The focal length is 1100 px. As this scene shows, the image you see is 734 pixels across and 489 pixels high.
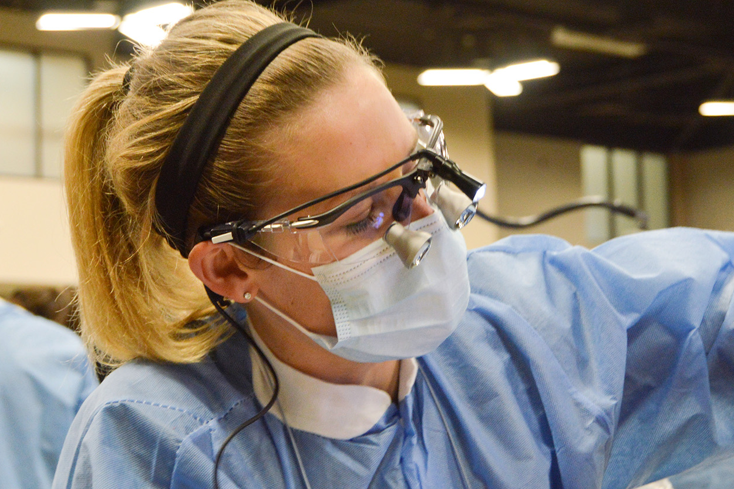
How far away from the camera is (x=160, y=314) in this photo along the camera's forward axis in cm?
129

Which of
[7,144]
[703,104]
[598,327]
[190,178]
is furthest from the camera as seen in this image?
[703,104]

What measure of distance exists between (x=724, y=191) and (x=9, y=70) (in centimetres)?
935

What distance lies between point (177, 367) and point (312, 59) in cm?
37

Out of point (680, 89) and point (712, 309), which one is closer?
point (712, 309)

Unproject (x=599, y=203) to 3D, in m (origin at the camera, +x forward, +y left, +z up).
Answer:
(2.25, -0.48, 0.08)

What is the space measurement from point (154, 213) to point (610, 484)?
2.28 feet

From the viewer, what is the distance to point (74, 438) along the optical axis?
119cm

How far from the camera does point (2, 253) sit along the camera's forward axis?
9.11 metres

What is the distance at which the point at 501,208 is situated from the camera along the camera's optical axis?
12661 mm

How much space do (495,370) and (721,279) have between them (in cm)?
34

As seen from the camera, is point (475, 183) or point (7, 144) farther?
point (7, 144)

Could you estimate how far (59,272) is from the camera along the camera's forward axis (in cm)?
937

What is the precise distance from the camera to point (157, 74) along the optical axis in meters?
1.21

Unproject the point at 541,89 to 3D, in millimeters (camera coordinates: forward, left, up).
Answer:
(12252, -1942, 1725)

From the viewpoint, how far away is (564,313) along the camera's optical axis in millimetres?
1385

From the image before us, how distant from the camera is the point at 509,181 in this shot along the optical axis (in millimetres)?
12971

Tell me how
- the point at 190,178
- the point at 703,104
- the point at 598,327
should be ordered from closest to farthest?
the point at 190,178, the point at 598,327, the point at 703,104

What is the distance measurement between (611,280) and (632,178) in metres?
13.6

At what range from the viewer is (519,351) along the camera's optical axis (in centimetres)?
134

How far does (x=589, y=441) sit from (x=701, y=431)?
0.19m

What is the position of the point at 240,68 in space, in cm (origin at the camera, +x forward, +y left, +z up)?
(115, 13, 18)

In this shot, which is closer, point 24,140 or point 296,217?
point 296,217
